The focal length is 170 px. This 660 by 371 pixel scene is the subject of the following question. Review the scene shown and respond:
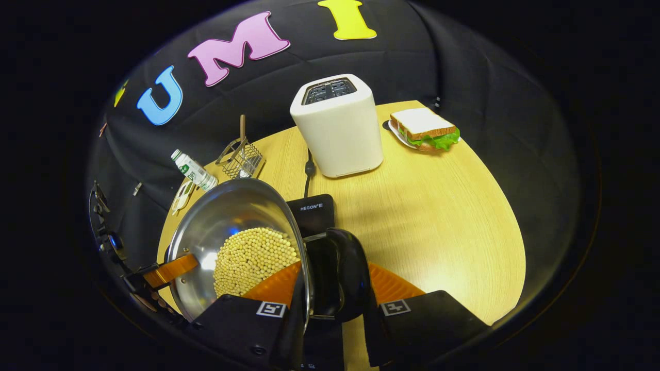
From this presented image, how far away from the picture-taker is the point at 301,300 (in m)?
0.076

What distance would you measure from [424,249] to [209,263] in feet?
1.130

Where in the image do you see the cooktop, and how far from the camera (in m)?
[312, 211], 0.226 m

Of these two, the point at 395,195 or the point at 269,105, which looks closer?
the point at 395,195

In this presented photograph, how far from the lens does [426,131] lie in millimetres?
247

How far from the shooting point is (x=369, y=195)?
0.879 feet

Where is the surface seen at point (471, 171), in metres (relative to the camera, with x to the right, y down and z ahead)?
(0.259, -0.038, 0.220)

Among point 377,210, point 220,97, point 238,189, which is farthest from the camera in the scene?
point 220,97

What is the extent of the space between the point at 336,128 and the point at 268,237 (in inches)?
7.80

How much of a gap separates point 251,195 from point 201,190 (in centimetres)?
50.3

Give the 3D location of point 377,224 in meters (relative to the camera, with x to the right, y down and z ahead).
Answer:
(0.069, 0.058, 0.232)

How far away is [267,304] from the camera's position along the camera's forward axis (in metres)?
0.061

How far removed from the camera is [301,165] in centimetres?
37.3

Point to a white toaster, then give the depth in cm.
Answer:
(337,126), 21.4 cm

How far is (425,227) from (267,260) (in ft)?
0.730

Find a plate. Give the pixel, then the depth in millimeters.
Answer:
[412,143], 270 millimeters

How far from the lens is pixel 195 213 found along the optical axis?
19.2 cm

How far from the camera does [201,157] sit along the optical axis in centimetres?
65.6

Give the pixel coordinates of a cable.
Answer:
(309, 167)

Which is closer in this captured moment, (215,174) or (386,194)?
(386,194)

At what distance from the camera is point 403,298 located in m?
0.069
